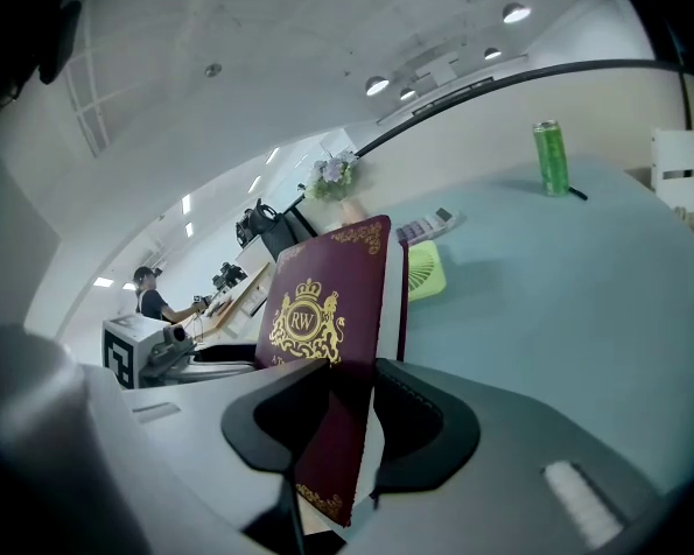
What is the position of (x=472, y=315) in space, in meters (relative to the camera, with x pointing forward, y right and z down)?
(0.195, 0.163, 0.051)

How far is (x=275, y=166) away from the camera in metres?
4.792

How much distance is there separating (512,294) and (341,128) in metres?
5.545

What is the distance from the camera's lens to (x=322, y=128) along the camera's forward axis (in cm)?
314.5

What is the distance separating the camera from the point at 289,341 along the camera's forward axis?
0.125 meters

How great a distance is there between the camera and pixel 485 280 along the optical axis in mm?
215

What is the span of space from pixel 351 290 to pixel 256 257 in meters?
1.857

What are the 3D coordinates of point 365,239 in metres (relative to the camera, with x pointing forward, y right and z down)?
(0.118, 0.013, -0.026)

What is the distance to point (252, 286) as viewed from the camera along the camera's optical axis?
1.423 meters

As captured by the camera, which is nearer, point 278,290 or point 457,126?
point 278,290

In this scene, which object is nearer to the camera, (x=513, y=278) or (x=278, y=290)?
(x=278, y=290)

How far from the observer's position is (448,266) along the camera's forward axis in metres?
0.280

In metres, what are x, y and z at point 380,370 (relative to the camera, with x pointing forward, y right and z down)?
(0.088, 0.018, 0.050)

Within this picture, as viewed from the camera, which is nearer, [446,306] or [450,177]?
[446,306]

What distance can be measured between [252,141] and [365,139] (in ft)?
12.810

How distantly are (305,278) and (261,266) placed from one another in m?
1.881

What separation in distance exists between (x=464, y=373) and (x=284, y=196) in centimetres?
608.5

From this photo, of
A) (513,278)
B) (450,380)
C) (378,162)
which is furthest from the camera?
(378,162)

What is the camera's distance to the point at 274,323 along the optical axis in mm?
135

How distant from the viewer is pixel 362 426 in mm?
89

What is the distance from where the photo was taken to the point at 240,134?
2.034m

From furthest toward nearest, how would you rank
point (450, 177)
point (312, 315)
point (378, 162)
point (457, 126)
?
point (378, 162) → point (450, 177) → point (457, 126) → point (312, 315)

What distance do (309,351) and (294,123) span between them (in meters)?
4.064
